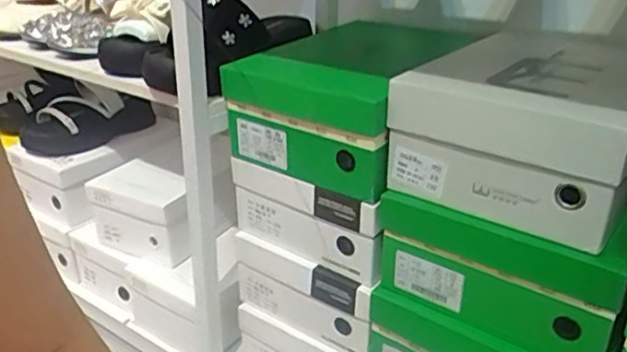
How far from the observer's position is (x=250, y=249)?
2.606ft

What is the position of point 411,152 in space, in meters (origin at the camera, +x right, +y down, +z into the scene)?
(0.099, -0.024, 0.598)

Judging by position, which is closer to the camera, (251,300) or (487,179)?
(487,179)

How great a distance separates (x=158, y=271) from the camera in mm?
900

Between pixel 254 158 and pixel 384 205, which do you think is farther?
pixel 254 158

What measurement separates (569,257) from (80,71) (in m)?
0.689

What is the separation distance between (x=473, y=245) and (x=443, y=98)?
149 mm

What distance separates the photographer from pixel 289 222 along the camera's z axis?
732mm

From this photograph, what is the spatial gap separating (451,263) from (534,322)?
9.6 cm

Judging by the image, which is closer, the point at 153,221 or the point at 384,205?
the point at 384,205

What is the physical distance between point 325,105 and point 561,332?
32.2 centimetres

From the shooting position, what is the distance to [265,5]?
36.09 inches

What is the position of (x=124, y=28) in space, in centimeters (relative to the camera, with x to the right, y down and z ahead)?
(-25.7, -20.1, 80.8)

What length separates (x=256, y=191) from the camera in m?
0.748

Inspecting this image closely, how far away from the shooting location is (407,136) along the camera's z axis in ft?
1.941

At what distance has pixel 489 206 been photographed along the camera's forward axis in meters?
0.575

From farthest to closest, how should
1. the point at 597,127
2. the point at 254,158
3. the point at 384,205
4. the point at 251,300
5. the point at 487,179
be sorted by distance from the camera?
the point at 251,300
the point at 254,158
the point at 384,205
the point at 487,179
the point at 597,127

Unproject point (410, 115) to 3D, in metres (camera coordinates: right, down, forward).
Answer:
(0.094, -0.058, 0.572)

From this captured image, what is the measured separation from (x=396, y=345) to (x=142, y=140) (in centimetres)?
64.4

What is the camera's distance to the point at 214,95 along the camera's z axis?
72.0cm

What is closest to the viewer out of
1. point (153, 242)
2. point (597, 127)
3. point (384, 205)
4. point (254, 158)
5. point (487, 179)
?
point (597, 127)

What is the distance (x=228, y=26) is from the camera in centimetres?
72.3

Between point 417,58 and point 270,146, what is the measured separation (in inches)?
7.85
